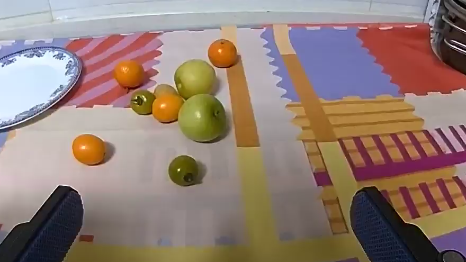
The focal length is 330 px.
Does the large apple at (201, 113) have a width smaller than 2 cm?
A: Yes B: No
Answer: B
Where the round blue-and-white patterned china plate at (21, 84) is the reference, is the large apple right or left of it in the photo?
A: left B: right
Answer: B
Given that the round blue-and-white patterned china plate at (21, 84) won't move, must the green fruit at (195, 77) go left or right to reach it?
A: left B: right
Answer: A
